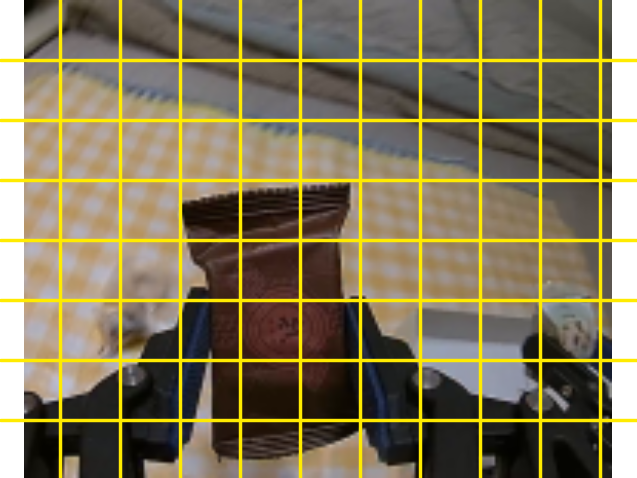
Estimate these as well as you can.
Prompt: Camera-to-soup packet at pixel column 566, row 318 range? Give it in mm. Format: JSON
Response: {"answer_mm": 182}

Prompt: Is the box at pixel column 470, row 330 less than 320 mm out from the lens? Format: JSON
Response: {"answer": false}

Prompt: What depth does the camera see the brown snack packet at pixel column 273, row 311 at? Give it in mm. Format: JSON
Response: {"answer_mm": 117}

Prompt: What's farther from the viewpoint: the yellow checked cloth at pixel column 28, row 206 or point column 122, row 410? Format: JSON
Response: {"answer": "yellow checked cloth at pixel column 28, row 206"}

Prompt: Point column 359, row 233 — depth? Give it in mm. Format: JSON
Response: {"answer_mm": 476}

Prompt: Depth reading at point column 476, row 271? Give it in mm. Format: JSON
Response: {"answer_mm": 494}

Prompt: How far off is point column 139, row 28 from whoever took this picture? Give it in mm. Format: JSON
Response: {"answer_mm": 586}

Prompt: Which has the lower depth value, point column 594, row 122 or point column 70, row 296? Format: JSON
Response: {"answer": "point column 70, row 296"}

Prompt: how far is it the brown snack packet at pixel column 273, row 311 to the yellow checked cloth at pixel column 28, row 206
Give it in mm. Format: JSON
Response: {"answer_mm": 362}

